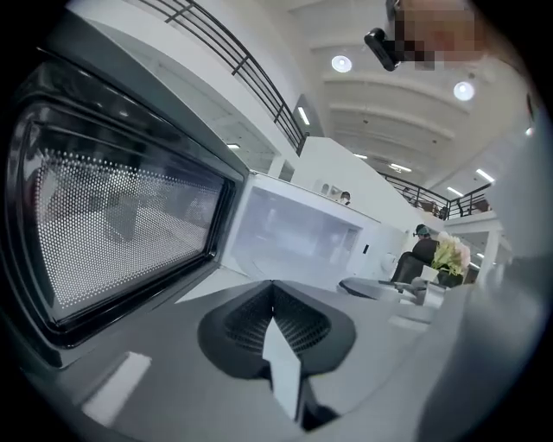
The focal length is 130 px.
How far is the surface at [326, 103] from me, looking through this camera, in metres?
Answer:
3.477 metres
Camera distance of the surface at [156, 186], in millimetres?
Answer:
93 millimetres
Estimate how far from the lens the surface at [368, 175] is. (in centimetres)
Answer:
271.8 centimetres
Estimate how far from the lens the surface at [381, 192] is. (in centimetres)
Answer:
257.3 centimetres
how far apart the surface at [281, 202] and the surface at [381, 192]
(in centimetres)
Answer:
348.7 centimetres
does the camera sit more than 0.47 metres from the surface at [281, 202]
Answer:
no
